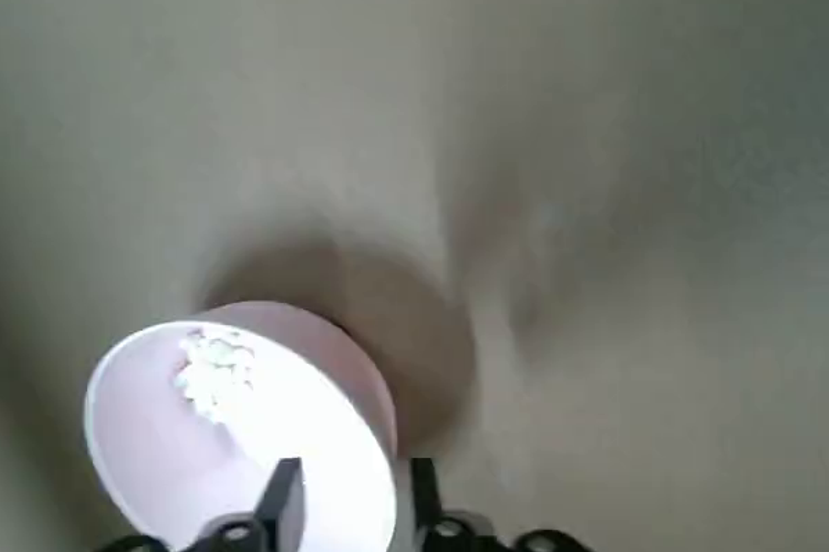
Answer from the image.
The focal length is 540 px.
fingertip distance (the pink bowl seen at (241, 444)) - 91mm.
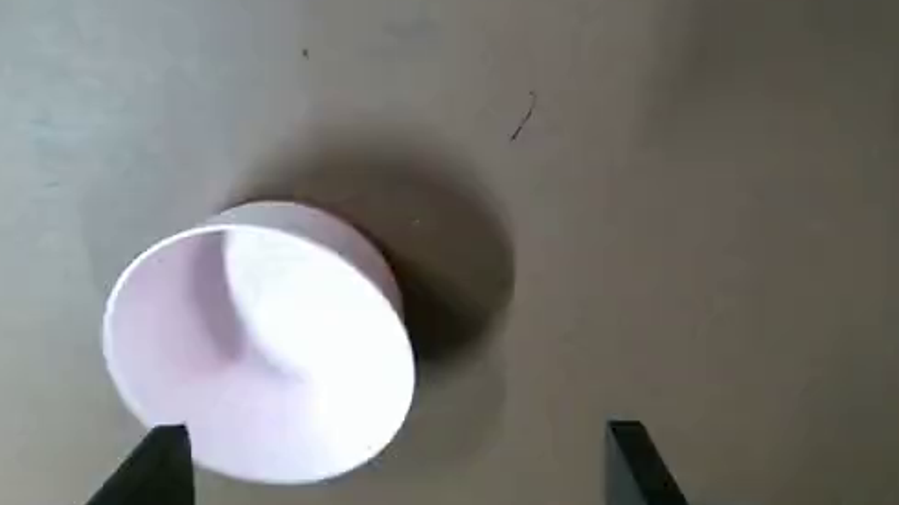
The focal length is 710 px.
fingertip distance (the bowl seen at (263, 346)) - 184mm.
